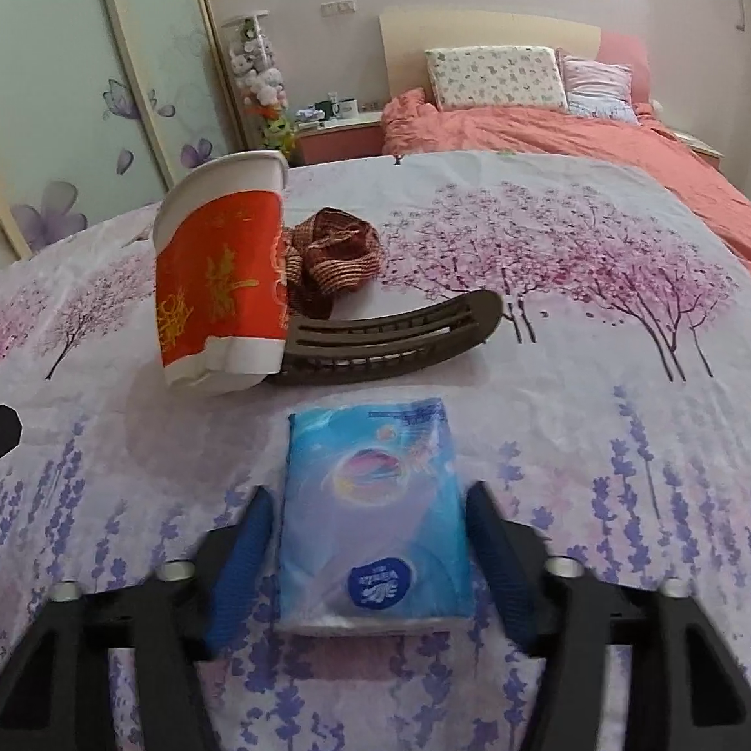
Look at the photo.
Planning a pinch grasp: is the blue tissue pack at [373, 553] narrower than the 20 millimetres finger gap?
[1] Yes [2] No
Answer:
[2]
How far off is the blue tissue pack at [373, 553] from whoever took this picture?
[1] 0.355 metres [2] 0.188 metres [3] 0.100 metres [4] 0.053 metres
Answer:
[3]
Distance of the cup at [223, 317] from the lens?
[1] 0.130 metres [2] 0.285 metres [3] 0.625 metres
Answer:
[1]
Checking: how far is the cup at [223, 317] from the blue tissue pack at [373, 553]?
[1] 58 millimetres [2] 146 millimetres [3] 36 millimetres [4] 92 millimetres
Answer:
[4]
